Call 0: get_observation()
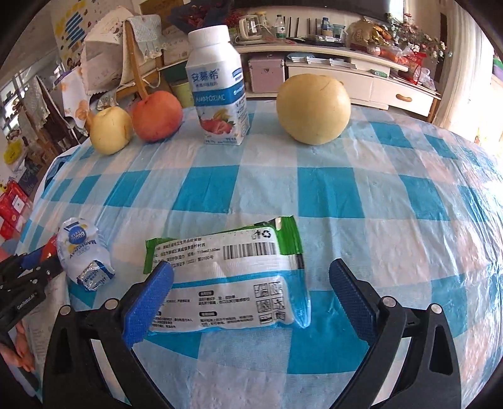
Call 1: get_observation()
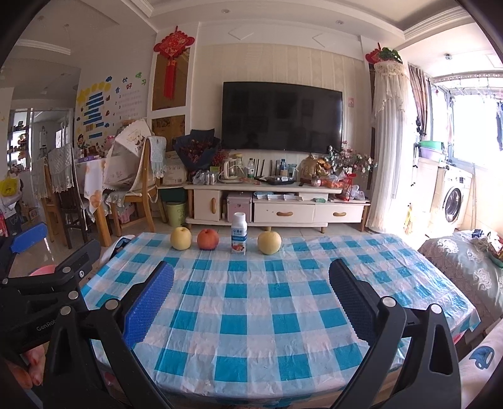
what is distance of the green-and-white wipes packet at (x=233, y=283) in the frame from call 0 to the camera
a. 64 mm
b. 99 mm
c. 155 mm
b
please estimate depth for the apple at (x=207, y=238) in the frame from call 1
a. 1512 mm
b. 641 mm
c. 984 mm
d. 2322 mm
b
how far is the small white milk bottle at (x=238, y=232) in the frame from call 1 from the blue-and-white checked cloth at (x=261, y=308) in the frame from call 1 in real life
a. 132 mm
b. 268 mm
b
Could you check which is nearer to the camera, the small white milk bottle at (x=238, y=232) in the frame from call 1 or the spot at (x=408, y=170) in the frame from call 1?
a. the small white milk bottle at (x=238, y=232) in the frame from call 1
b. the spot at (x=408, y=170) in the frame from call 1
a
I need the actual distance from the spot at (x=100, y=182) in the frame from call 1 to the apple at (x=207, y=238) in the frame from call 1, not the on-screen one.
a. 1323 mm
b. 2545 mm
a
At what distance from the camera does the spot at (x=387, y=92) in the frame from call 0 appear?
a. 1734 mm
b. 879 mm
b
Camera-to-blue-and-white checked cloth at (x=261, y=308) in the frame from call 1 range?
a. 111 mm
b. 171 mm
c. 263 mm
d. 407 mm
d
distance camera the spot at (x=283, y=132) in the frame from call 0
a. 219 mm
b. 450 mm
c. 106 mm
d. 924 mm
a
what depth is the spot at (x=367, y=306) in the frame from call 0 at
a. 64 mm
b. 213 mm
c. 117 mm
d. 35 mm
a
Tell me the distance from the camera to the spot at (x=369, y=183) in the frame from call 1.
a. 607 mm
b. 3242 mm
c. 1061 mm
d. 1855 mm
d
